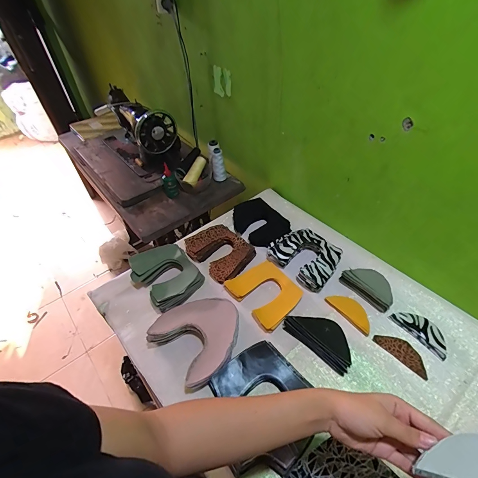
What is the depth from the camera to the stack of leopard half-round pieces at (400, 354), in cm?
59.5
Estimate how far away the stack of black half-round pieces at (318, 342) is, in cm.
60.8
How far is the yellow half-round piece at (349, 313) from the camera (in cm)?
65.4
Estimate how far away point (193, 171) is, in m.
0.971
